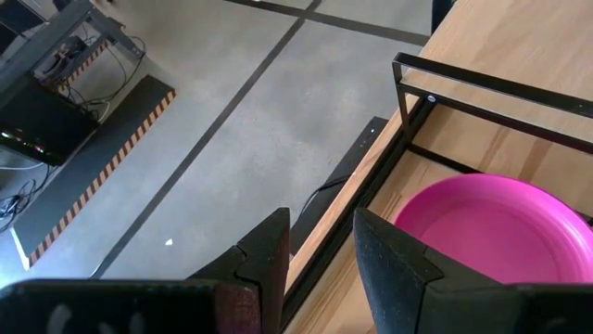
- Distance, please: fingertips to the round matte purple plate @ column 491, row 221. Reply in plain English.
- 311 mm from the fingertips.
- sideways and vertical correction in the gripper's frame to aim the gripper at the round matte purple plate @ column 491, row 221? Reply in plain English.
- It's 208 mm right and 114 mm down in the gripper's frame.
